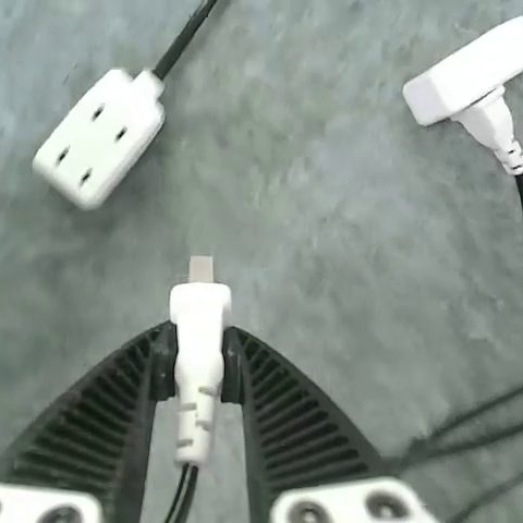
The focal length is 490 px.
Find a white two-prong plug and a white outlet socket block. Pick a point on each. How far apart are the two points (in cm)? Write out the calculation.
White two-prong plug: at (199, 304), depth ~ 12.8 cm
White outlet socket block: at (97, 137), depth ~ 19.4 cm
Difference in the image plane ~ 7.5 cm
Depth difference = 19.4 - 12.8 = 6.6 cm
Distance = sqrt(difference in the image plane**2 + depth difference**2) = sqrt(7.5**2 + 6.6**2) = 10.0 cm
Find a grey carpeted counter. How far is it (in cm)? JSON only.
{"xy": [335, 272], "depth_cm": 22.6}
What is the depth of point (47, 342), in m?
0.22
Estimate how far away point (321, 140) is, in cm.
22.0
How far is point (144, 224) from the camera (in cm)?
21.8
